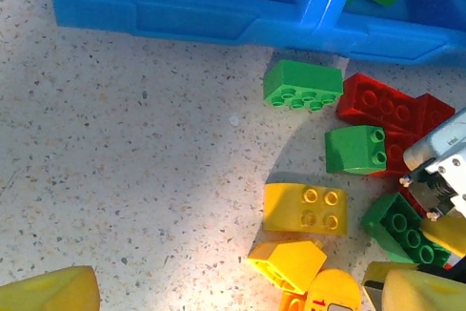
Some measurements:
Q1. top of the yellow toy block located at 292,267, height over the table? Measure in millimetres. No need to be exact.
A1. roughly 31 millimetres

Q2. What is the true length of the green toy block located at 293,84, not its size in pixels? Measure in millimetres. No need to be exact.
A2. roughly 55 millimetres

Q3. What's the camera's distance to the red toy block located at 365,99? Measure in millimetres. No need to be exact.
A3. roughly 284 millimetres

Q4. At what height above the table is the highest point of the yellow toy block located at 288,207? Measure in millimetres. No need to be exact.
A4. roughly 24 millimetres

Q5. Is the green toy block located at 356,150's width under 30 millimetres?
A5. no

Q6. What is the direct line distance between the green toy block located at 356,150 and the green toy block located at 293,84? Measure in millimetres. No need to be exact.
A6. roughly 65 millimetres

